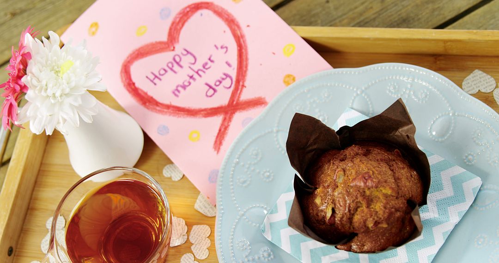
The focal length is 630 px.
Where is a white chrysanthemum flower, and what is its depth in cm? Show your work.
Pixel: (58, 85)
Endpoints: (50, 134), (57, 35)
Span in pixels = sqrt((57 - 50)^2 + (134 - 35)^2) = 99 px
Actual span: about 6.5 cm
Depth = focal length * actual span / span in pixels = 630 * 6.5 / 99 = 41.4 cm
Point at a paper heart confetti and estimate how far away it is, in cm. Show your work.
Pixel: (57, 233)
Endpoints: (43, 252), (63, 217)
Span in pixels = sqrt((63 - 43)^2 + (252 - 217)^2) = 40 px
Actual span: about 2.8 cm
Depth = focal length * actual span / span in pixels = 630 * 2.8 / 40 = 44.1 cm
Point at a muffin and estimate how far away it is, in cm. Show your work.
Pixel: (362, 197)
Endpoints: (299, 204), (422, 190)
Span in pixels = sqrt((422 - 299)^2 + (204 - 190)^2) = 124 px
Actual span: about 7.8 cm
Depth = focal length * actual span / span in pixels = 630 * 7.8 / 124 = 39.6 cm
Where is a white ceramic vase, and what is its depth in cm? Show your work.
Pixel: (105, 141)
Endpoints: (69, 152), (142, 130)
Span in pixels = sqrt((142 - 69)^2 + (152 - 130)^2) = 76 px
Actual span: about 5.7 cm
Depth = focal length * actual span / span in pixels = 630 * 5.7 / 76 = 47.2 cm
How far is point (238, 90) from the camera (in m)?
0.504
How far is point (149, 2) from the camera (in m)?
0.536
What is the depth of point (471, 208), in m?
0.439
